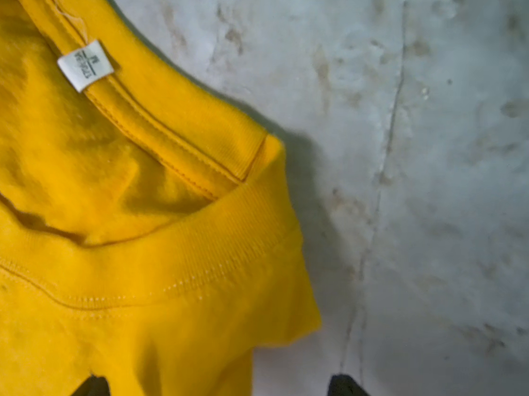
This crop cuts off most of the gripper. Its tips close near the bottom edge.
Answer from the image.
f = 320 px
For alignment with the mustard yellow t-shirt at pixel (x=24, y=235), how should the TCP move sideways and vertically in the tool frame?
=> left by 7 cm, up by 3 cm
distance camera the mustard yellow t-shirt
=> approx. 12 cm
